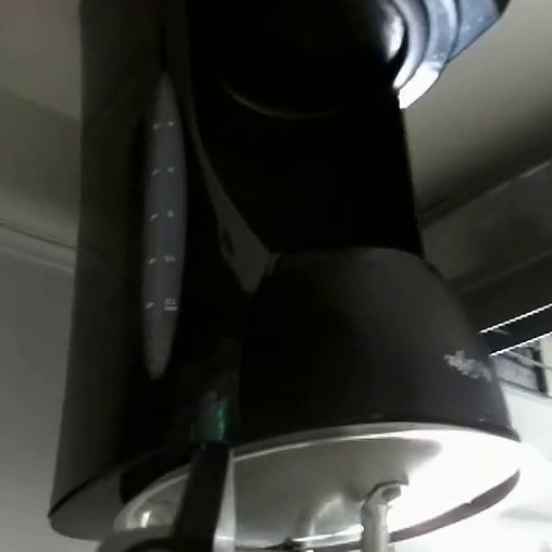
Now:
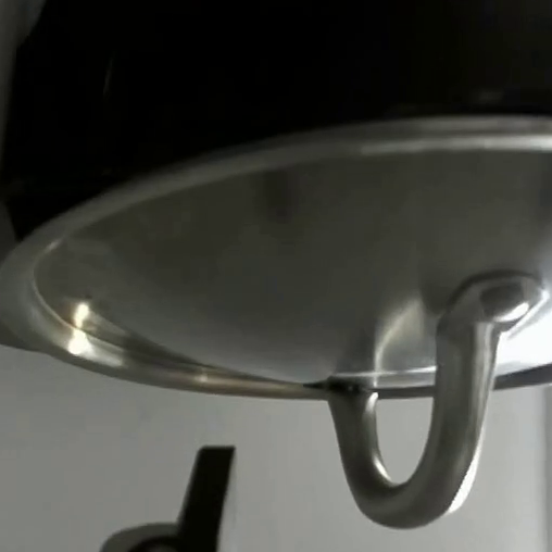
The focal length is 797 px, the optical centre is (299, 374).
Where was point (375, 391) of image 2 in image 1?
[310, 549]
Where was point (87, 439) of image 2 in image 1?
out of view
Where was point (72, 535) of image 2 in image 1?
out of view
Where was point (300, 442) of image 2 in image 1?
out of view
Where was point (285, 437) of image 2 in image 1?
out of view
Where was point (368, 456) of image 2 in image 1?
out of view
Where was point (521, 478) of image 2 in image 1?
out of view
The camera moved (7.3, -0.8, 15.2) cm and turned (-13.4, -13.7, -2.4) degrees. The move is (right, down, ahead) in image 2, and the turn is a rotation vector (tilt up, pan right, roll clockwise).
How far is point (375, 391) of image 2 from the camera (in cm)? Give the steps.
Same point in image 1: (310, 549)
Lens distortion: small
Corrected for the turn = (310, 549) rotated by (13.4, 13.7, 2.4) degrees = (500, 366)
Disparity in x = 500 − 375 = 125 px
Pixels from centre = 500 − 299 = 201 px
Depth = (focal length × move right − pixels from centre × move ahead) ÷ disparity = (797 × 7.3 − 201 × 15.2) ÷ 125 = (5818.1 − 3055.2) ÷ 125 = 2762.9 ÷ 125 = 22.1 cm
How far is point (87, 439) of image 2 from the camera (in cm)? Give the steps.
Same point in image 1: out of view, so can't triangulate
Depth ≈ 37.3 cm
